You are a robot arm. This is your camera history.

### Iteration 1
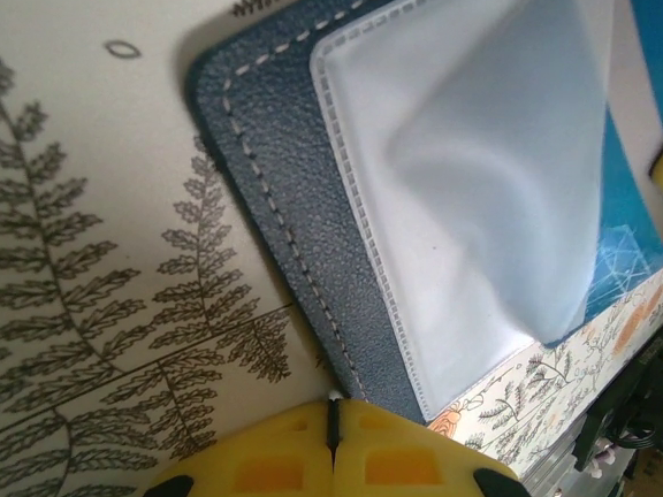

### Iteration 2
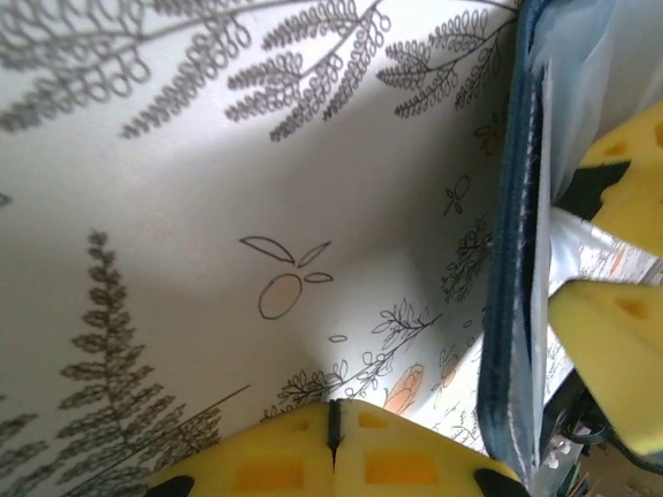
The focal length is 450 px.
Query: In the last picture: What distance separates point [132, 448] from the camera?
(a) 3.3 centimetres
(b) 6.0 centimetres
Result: (b) 6.0 centimetres
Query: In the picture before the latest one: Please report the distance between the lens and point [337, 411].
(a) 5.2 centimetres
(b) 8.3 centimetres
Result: (b) 8.3 centimetres
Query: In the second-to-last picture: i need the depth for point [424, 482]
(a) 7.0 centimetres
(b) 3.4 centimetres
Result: (a) 7.0 centimetres
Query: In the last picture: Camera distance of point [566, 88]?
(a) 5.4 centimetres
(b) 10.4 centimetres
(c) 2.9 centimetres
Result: (b) 10.4 centimetres
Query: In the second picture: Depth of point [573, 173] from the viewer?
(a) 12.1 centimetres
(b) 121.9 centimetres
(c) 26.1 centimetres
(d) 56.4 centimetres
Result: (a) 12.1 centimetres
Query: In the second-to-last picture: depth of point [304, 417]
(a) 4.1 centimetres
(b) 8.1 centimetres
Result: (b) 8.1 centimetres
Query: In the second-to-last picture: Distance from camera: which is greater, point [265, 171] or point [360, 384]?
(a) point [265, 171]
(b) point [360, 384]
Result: (b) point [360, 384]
